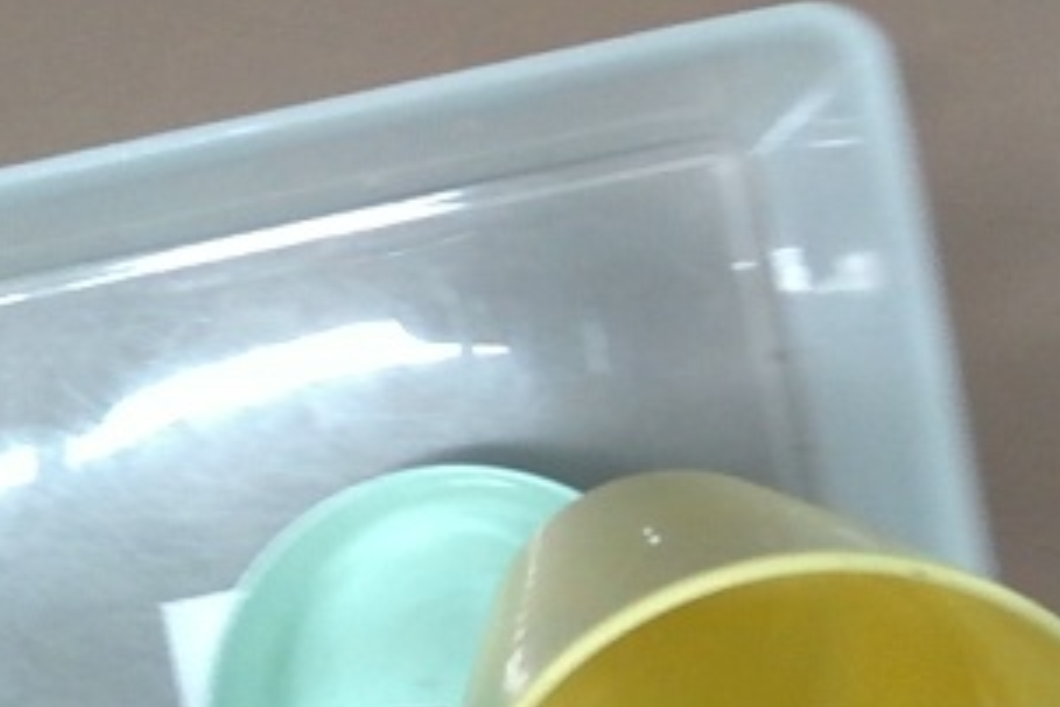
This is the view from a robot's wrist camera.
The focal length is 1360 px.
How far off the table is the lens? 359 millimetres
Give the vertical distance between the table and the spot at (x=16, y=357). 0 millimetres
